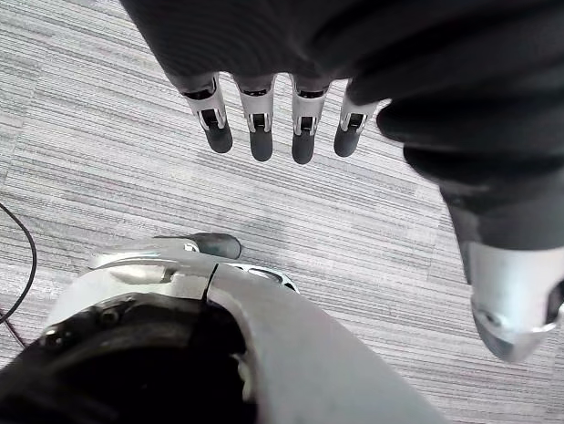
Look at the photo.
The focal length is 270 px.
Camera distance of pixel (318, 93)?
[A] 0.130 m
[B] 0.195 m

[A] 0.130 m

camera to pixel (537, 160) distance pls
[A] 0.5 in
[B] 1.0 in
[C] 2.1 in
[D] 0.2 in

[C] 2.1 in

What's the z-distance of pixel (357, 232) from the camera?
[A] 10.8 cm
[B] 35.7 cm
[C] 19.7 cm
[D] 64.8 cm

[D] 64.8 cm

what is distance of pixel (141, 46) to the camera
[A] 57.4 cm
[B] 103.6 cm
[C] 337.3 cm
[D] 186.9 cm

[A] 57.4 cm

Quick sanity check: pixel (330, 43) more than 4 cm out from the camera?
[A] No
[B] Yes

[B] Yes

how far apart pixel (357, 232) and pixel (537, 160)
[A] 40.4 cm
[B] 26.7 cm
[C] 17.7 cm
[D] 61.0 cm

[D] 61.0 cm

